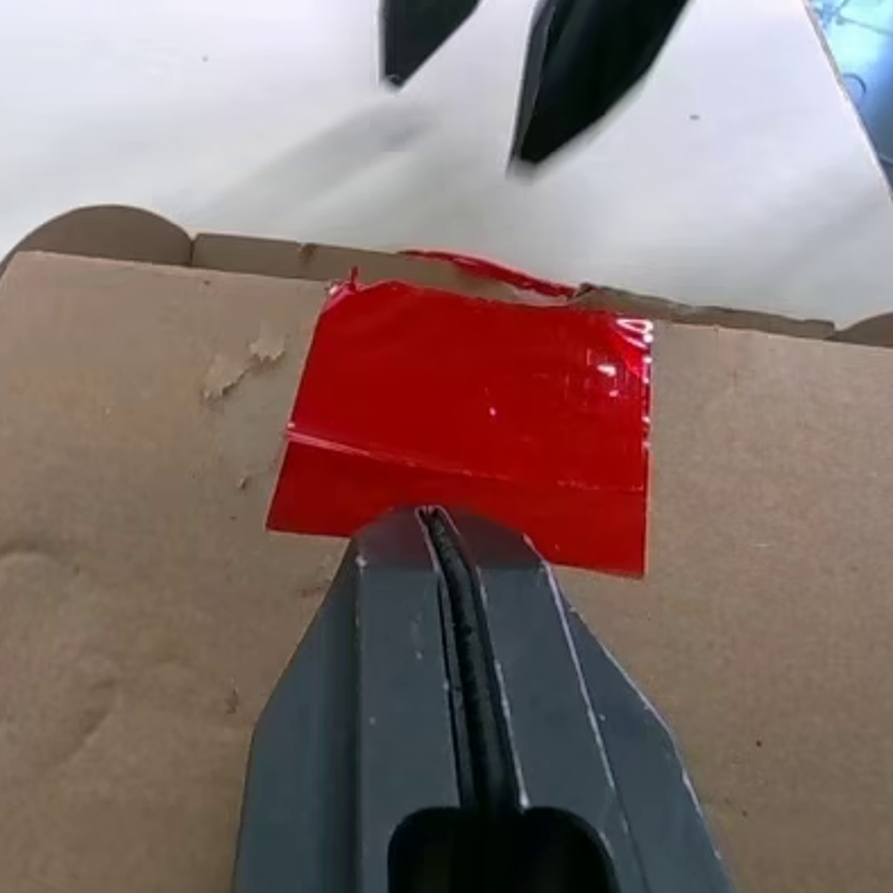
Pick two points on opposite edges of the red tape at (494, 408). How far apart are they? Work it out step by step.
Actual size: about 4.6 cm
Opposite edges: (300, 384), (649, 428)
Apparent size = sqrt((649 - 300)^2 + (428 - 384)^2) = 352 px
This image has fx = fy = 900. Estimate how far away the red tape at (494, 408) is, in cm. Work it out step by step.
Distance = focal length * actual size / apparent size = 900 * 4.6 / 352 = 11.8 cm
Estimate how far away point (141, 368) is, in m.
0.121
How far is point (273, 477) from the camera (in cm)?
11.1
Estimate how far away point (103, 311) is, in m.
0.127
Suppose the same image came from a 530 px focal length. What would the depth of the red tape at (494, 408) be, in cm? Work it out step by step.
Distance = focal length * actual size / apparent size = 530 * 4.6 / 352 = 6.9 cm
